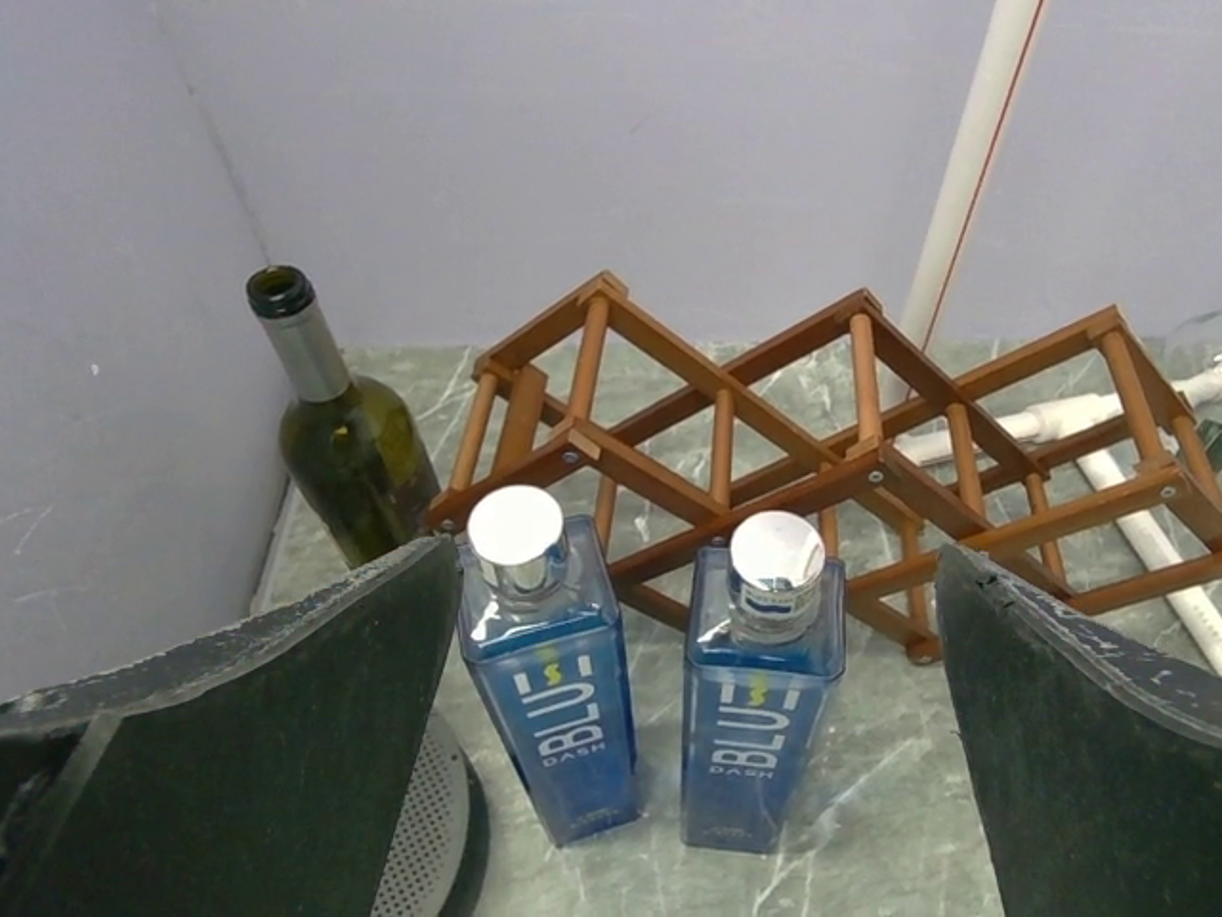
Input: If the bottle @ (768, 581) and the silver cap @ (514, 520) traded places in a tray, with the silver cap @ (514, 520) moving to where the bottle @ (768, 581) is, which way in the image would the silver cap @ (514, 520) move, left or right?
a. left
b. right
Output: b
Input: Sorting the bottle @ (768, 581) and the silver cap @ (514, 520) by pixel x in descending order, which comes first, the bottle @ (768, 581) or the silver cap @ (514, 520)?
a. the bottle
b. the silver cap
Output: a
